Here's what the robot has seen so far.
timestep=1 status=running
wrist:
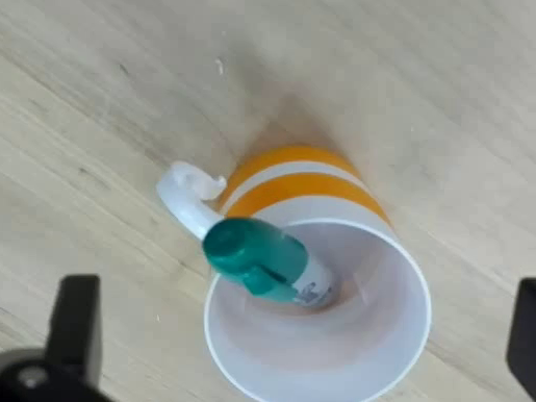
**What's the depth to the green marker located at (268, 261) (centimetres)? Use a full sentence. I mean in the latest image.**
By my estimate, the green marker located at (268, 261) is 20.8 cm from the camera.

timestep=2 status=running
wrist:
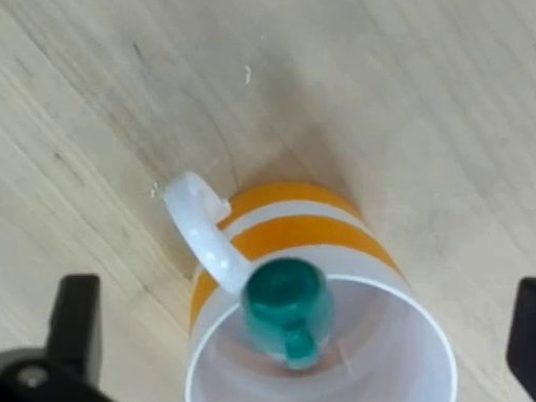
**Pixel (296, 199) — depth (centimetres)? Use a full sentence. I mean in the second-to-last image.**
Pixel (296, 199) is at a depth of 25.5 cm.

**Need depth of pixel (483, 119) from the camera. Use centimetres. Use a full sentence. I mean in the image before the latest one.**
Pixel (483, 119) lies at roughly 31.6 cm from the camera.

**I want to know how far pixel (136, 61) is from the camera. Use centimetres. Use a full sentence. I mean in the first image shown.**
Relative to the camera, pixel (136, 61) sits at a depth of 29.8 cm.

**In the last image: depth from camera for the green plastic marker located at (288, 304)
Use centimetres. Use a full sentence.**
Looking through the camera, the green plastic marker located at (288, 304) is about 15.0 cm away.

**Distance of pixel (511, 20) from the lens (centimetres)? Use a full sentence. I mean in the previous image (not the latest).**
In camera coordinates, pixel (511, 20) has a depth of 30.2 cm.

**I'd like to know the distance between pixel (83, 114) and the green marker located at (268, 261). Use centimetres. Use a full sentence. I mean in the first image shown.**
The Euclidean distance from pixel (83, 114) to the green marker located at (268, 261) measures 13.3 cm.

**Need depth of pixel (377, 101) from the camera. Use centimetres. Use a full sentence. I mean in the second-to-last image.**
Along the camera's viewing axis, pixel (377, 101) is 31.0 cm out.

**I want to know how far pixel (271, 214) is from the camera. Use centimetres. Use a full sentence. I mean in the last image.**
The range from the camera to pixel (271, 214) is 24.2 cm.

